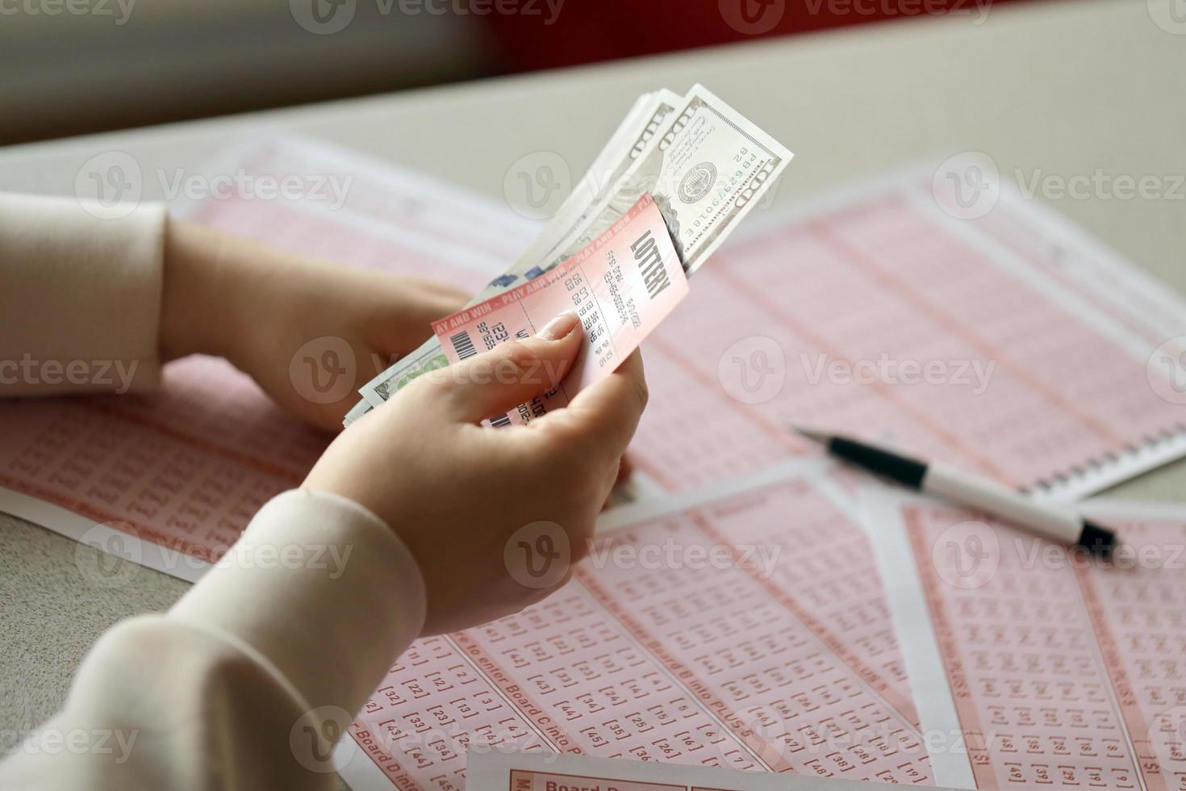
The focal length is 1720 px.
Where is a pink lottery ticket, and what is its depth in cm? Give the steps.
Position in the image: (590, 292)
Opposite edges: (449, 361), (675, 252)
Size in pixels = √((675 - 449)² + (361 - 252)²) = 251 px
Actual size ≈ 7.6 cm
Depth = focal length × actual size / size in pixels = 1720 × 7.6 / 251 = 52.1 cm
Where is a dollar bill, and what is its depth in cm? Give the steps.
Position in the image: (636, 166)
Opposite edges: (348, 422), (757, 127)
Size in pixels = √((757 - 348)² + (422 - 127)²) = 504 px
Actual size ≈ 15.7 cm
Depth = focal length × actual size / size in pixels = 1720 × 15.7 / 504 = 53.6 cm
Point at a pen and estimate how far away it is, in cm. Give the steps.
Position in the image: (971, 493)
Opposite edges: (794, 427), (1117, 543)
Size in pixels = √((1117 - 794)² + (543 - 427)²) = 343 px
Actual size ≈ 12.2 cm
Depth = focal length × actual size / size in pixels = 1720 × 12.2 / 343 = 61.2 cm
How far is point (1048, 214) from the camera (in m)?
0.769
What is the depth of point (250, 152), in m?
0.759
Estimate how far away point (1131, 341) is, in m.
0.701
